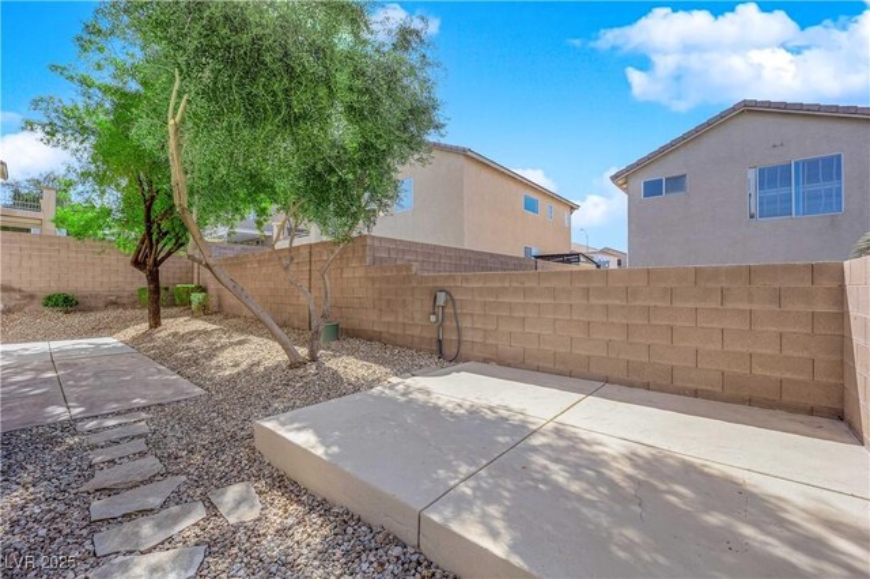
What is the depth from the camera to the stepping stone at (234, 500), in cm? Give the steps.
Opposite edges: (216, 509), (258, 496)
Real size across the line of sight ≈ 28.3 cm
Size in pixels = √((258 − 216)² + (509 − 496)²) = 44 px
Focal length ≈ 380 px
Depth = focal length × real size / size in pixels = 380 × 28.3 / 44 = 244.4 cm
